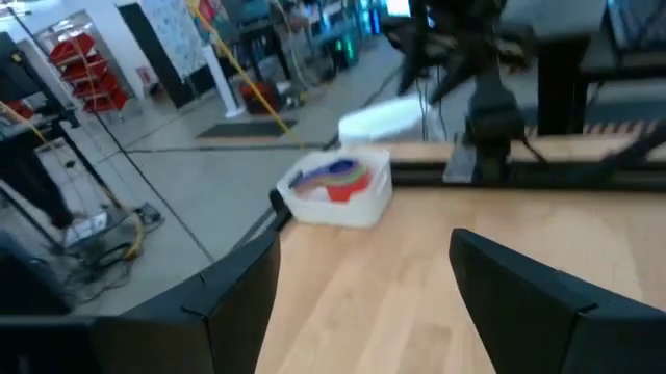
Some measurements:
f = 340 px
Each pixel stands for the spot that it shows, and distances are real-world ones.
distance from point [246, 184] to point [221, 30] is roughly 9.3 feet
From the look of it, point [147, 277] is 6.9 feet from the camera.
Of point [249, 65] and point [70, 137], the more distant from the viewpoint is point [249, 65].
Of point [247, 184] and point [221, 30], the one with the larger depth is point [221, 30].
